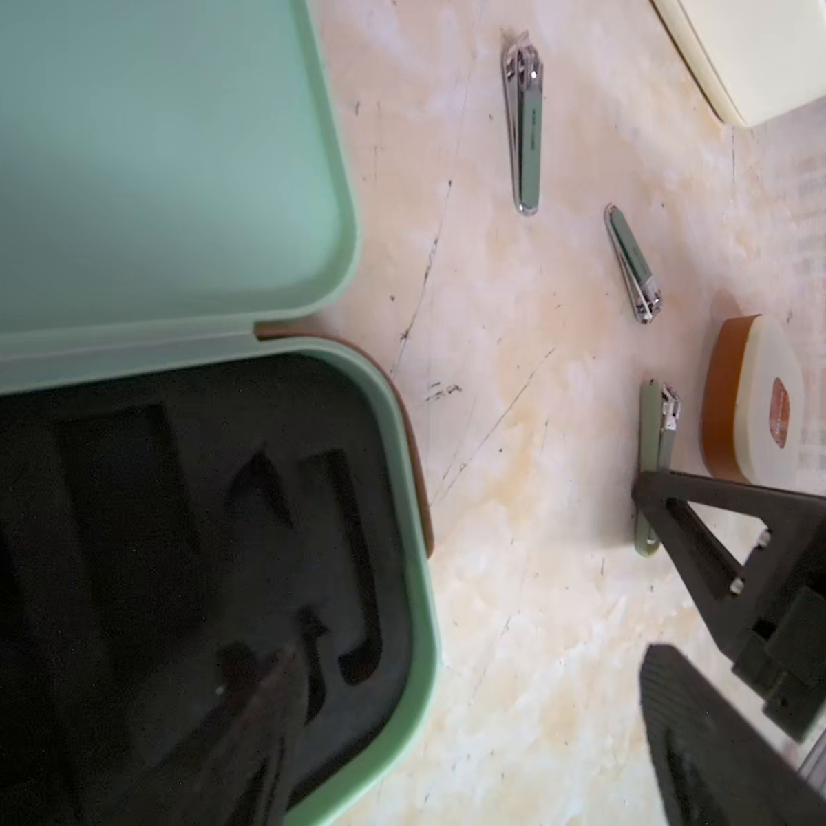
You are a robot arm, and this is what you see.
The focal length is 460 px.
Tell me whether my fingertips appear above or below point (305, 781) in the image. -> The fingertips appear above point (305, 781) in the image.
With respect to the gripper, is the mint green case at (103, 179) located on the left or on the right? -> To bring the tool in line with the mint green case at (103, 179), nudge it left.
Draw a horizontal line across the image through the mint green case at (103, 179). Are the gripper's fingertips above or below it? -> The gripper's fingertips appear below the mint green case at (103, 179) in the image.
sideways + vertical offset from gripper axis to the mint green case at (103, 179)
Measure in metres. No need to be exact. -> To line the gripper up with the mint green case at (103, 179) in its own frame, it should move 0.07 metres left and 0.08 metres up.
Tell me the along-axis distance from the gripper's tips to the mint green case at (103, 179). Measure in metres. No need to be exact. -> Only counting the approach direction, the mint green case at (103, 179) is forward of the fingertip plane by 0.04 metres.
